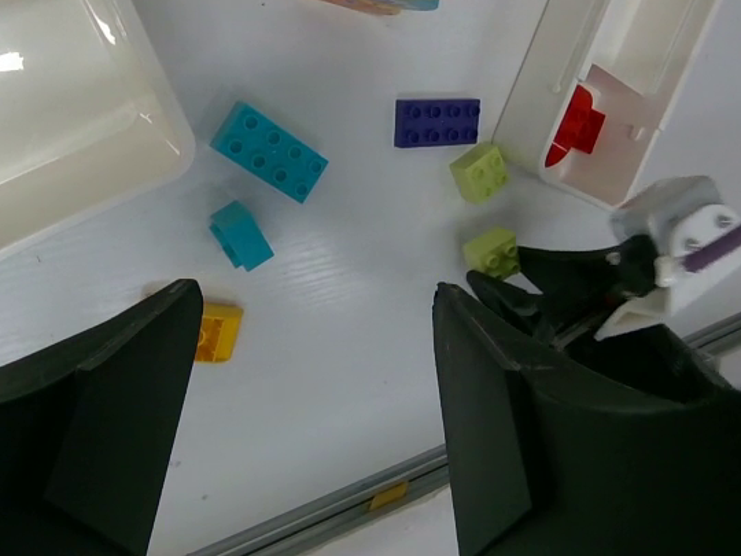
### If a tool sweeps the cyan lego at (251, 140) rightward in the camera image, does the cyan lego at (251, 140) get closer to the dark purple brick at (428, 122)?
yes

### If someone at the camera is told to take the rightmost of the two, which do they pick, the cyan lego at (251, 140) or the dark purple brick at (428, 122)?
the dark purple brick

